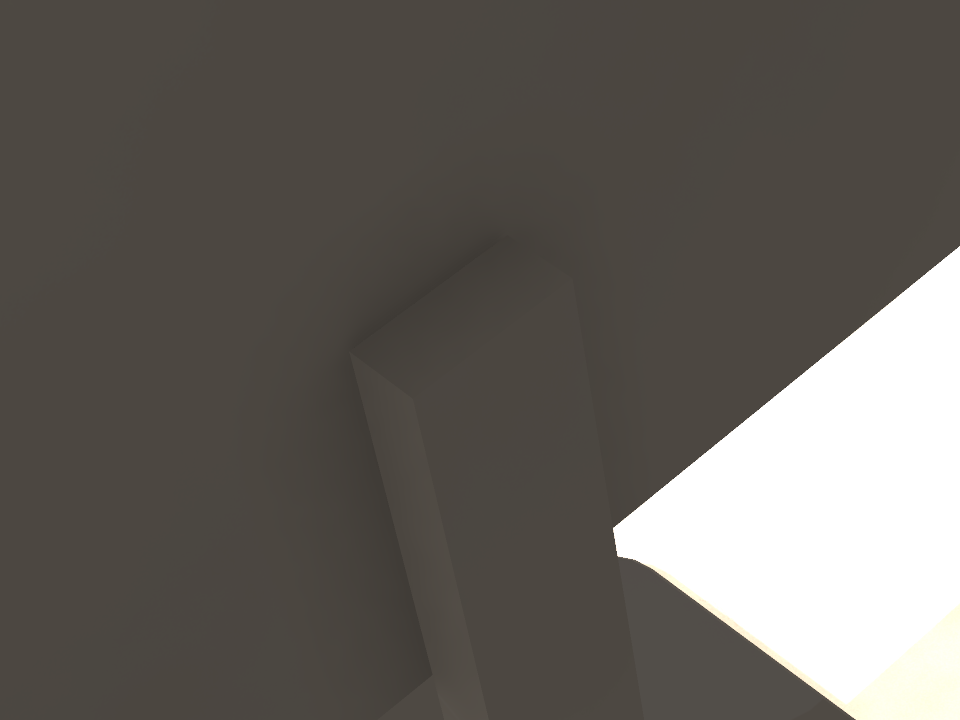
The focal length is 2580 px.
**Question:** depth of the spot at column 351, row 500
Round it.
**Answer:** 69 cm

**Question:** From the camera's point of view, is the spot at column 837, row 360 more than 50 cm away?
**Answer:** yes

**Question:** Along the viewing direction, how far away is the spot at column 943, row 316? Round it.
**Answer:** 102 cm

**Question:** Estimate depth: the spot at column 111, row 715. Round it.
**Answer:** 66 cm

